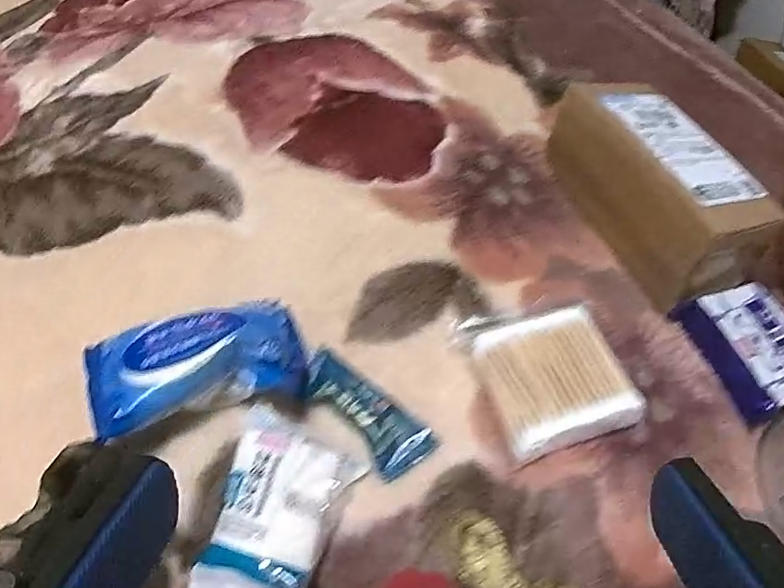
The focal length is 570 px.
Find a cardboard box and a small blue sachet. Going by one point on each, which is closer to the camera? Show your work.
Cardboard box: at (662, 183), depth ~ 33.3 cm
Small blue sachet: at (371, 414), depth ~ 28.4 cm
Compare the depths: 28.4 < 33.3
Answer: small blue sachet
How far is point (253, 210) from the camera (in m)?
0.37
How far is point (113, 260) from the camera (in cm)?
35.4
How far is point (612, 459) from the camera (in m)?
0.28
